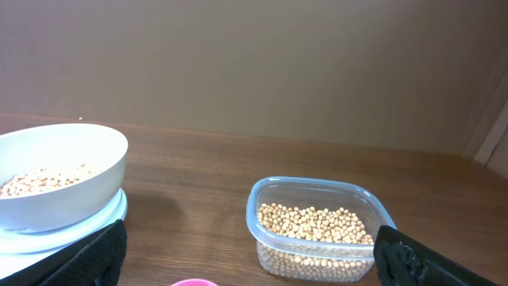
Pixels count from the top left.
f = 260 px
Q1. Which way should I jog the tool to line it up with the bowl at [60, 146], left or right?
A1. left

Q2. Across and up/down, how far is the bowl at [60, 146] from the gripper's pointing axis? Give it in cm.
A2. 26.8 left, 8.2 down

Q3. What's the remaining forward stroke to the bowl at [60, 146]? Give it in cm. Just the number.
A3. 24.8

